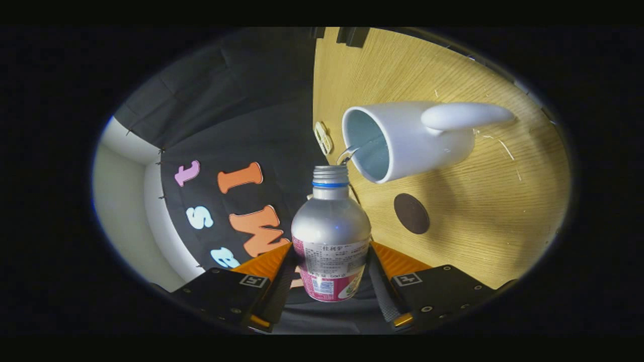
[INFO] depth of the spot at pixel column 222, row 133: 0.881 metres
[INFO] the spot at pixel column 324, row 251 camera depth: 0.105 metres
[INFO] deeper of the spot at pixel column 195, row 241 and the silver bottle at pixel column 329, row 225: the spot at pixel column 195, row 241
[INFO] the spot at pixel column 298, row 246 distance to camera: 0.116 metres
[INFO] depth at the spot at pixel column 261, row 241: 0.965 metres
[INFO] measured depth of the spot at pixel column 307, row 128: 1.009 metres
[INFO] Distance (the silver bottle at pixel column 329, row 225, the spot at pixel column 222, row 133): 1.120 metres
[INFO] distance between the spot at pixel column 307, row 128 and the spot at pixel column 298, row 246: 1.023 metres
